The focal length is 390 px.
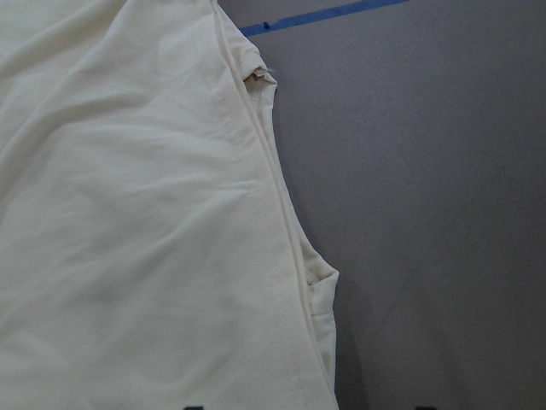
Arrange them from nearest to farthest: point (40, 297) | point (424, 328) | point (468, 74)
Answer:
point (424, 328)
point (40, 297)
point (468, 74)

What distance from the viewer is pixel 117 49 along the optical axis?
11.85 inches

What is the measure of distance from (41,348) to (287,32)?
0.896 feet

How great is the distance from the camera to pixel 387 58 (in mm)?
286

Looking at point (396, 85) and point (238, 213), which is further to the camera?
point (396, 85)

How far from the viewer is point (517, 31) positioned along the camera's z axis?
11.07 inches

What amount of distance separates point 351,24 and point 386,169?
0.410 ft

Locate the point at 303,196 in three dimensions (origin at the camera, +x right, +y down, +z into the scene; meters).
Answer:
(0.019, -0.004, 0.254)

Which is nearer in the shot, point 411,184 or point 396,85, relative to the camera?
point 411,184

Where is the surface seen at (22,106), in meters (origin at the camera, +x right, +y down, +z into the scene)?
(-0.185, -0.072, 0.290)

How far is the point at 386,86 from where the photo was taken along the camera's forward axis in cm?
27.7

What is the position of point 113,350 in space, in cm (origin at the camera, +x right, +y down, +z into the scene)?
(-9.3, 8.5, 22.9)

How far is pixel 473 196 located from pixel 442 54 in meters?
0.11

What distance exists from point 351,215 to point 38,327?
20.1 centimetres

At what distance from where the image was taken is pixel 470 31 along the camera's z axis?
0.939ft

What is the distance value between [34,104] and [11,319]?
15.2 centimetres

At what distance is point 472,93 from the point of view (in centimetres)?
26.7

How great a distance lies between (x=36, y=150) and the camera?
277mm

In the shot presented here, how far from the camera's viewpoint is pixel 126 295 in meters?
0.24

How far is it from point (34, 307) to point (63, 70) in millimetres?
175

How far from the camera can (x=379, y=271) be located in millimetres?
231

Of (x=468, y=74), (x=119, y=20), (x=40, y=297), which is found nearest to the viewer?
(x=40, y=297)

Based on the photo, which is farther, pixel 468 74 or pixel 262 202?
pixel 468 74
